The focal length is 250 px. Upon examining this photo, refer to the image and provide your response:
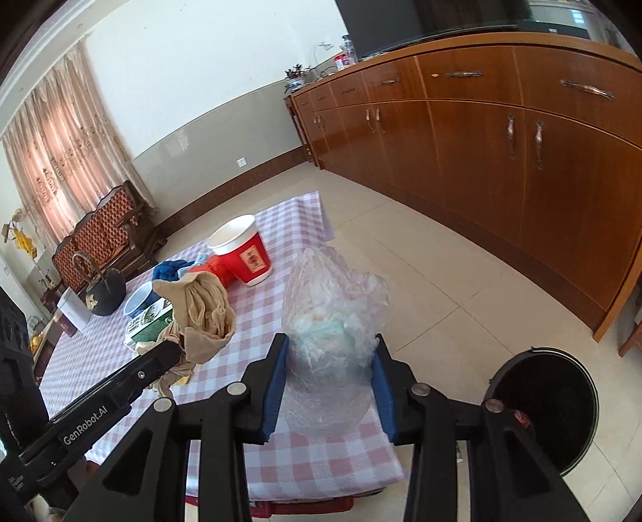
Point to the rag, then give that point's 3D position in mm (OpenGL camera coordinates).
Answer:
(199,316), at (-67, -30, -127)

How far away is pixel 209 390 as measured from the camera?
0.741 ft

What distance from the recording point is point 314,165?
7.735 feet

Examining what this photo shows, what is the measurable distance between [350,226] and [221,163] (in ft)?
5.97

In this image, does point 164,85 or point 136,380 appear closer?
point 136,380

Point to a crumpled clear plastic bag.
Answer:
(332, 316)

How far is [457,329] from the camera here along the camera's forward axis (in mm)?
642

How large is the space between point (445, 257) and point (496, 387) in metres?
0.65

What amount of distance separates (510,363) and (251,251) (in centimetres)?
44.1

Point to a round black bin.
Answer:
(547, 407)

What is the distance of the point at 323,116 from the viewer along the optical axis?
5.088 feet

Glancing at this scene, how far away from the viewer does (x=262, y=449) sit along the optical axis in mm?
161

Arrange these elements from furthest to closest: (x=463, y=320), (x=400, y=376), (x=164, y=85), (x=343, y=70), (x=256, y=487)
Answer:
(x=164, y=85) > (x=343, y=70) > (x=463, y=320) > (x=256, y=487) > (x=400, y=376)

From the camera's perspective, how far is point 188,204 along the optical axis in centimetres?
244.3

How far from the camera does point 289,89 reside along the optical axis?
2122mm

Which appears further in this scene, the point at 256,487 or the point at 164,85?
the point at 164,85

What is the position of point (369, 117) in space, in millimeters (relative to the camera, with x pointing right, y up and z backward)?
(233, 706, -1082)

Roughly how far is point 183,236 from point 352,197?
173.4 cm

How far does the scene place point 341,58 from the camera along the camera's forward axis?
1.38 metres

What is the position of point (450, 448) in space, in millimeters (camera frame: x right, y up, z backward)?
(32, -46, -44)
